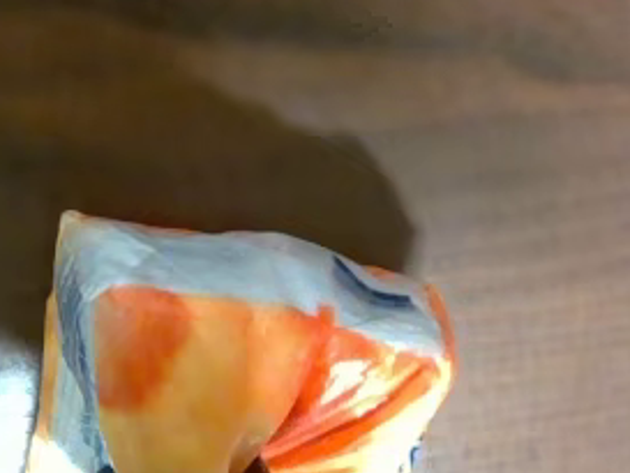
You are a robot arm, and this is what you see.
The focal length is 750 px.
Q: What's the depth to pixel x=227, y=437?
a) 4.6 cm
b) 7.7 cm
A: b
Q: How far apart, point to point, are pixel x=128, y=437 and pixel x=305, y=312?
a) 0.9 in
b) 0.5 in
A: a
